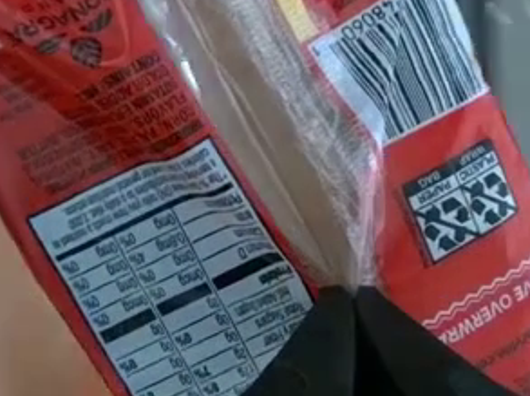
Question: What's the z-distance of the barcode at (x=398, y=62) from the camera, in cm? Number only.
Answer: 11.6

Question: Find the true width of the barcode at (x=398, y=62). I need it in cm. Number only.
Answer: 2.9

